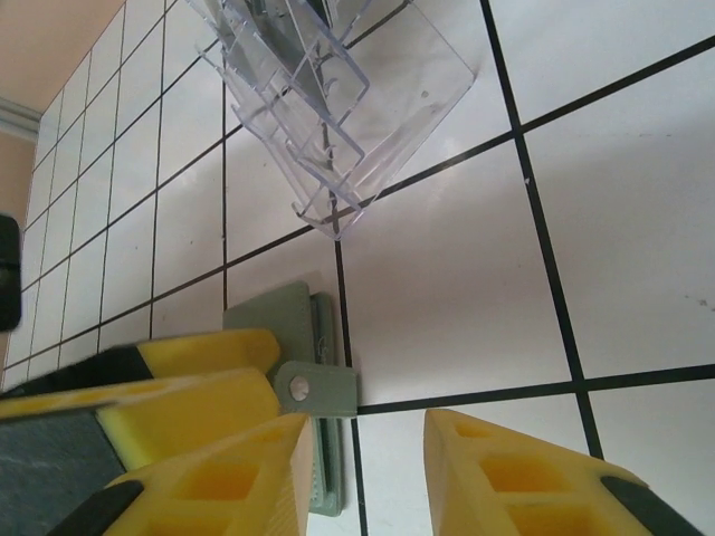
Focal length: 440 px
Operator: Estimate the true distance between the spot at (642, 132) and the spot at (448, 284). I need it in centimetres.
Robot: 9 centimetres.
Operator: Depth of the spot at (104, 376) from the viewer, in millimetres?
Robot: 192 millimetres.
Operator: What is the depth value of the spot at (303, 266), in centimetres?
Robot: 24 centimetres.
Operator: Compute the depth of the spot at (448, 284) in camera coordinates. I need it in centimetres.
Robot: 19 centimetres.
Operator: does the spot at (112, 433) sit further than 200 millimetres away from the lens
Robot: No.
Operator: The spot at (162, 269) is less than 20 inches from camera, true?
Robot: Yes.
